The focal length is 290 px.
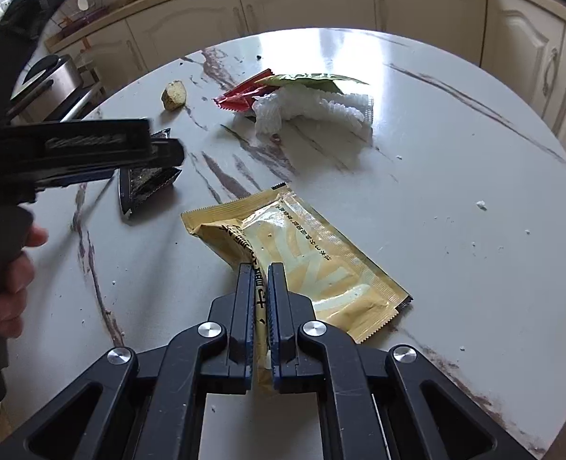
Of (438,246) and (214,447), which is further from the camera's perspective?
(438,246)

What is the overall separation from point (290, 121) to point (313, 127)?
0.78 inches

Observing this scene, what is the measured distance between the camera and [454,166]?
0.521 feet

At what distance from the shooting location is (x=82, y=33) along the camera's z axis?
0.686 meters

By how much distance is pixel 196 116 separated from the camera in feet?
0.777

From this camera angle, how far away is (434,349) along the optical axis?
106mm

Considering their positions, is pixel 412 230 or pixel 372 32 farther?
pixel 372 32

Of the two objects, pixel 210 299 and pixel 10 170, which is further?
pixel 210 299

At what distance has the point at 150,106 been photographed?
27.2 cm

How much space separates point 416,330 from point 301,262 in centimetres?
6.1

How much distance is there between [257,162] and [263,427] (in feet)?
0.501

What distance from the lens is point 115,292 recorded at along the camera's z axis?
145 millimetres

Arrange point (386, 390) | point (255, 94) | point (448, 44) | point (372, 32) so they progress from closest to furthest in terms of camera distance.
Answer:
1. point (386, 390)
2. point (255, 94)
3. point (372, 32)
4. point (448, 44)

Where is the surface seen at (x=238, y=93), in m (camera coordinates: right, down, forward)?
(-0.034, -0.109, 0.213)

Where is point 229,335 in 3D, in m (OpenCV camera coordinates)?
(-0.015, 0.031, 0.081)

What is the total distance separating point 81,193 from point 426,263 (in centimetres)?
25.5

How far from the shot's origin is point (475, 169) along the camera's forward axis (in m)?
0.154

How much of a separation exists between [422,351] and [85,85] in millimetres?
1089

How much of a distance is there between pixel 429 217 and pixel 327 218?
5.6 cm

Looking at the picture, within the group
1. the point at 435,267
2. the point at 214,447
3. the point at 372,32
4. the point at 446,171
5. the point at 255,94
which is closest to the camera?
the point at 214,447

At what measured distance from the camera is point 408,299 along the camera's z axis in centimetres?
11.8

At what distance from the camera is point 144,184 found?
6.91 inches

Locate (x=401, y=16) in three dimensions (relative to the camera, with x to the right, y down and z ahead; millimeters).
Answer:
(378, -619, 647)
